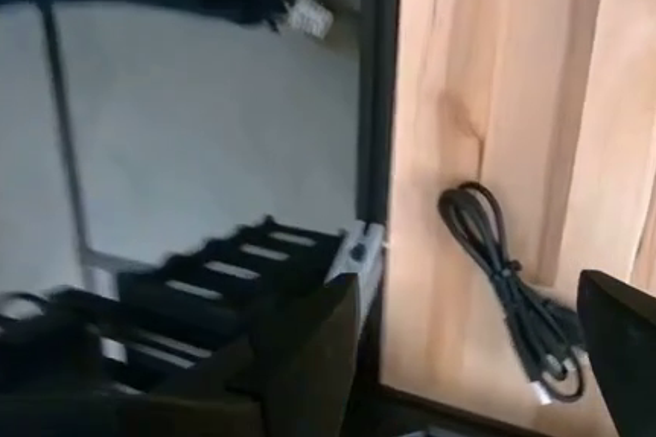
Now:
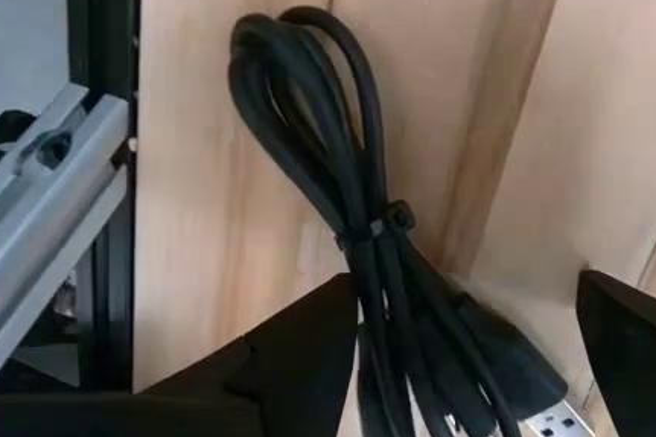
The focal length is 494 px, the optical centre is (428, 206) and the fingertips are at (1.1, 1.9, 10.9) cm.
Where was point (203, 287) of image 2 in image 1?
[423, 303]
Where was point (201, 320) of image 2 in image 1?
[422, 320]
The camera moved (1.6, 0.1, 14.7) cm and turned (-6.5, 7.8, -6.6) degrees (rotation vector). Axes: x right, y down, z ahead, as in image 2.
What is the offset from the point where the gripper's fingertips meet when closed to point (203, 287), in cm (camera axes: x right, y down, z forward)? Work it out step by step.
In image 1: (423, 303)
Lens distortion: small
Corrected for the turn = (423, 303) rotated by (6.5, -7.8, 6.6) degrees = (348, 242)
Disparity in x = 348 − 203 = 145 px
Pixels from centre = 348 − 428 = -80 px
Depth = (focal length × move right − pixels from centre × move ahead) / disparity = (494 × 1.6 − (-80) × 14.7) / 145 = (790.4 − (-1176)) / 145 = 1966.4 / 145 = 13.6 cm
Right of the camera = (x − centre x) × depth / focal length = (203 − 428) × 13.6 / 494 = -6.2 cm
Down from the camera = (y − centre y) × depth / focal length = (287 − 206) × 13.6 / 494 = 2.2 cm
Offset = (right, down, depth) − fingertips = (-6.2, 2.2, 13.6) − (1.1, 1.9, 10.9) = (-7.3, 0.3, 2.7) cm
Would the fingertips close on that exact spot? no
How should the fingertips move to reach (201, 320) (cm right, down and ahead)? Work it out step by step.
In image 1: (422, 320)
Lens distortion: small
Corrected for the turn = (422, 320) rotated by (6.5, -7.8, 6.6) degrees = (345, 258)
Disparity in x = 345 − 201 = 144 px
Pixels from centre = 345 − 428 = -83 px
Depth = (focal length × move right − pixels from centre × move ahead) / disparity = (494 × 1.6 − (-83) × 14.7) / 144 = (790.4 − (-1220.1)) / 144 = 2010.5 / 144 = 14.0 cm
Right of the camera = (x − centre x) × depth / focal length = (201 − 428) × 14.0 / 494 = -6.4 cm
Down from the camera = (y − centre y) × depth / focal length = (320 − 206) × 14.0 / 494 = 3.2 cm
Offset = (right, down, depth) − fingertips = (-6.4, 3.2, 14.0) − (1.1, 1.9, 10.9) = (-7.5, 1.3, 3.1) cm
Would the fingertips close on that exact spot? no
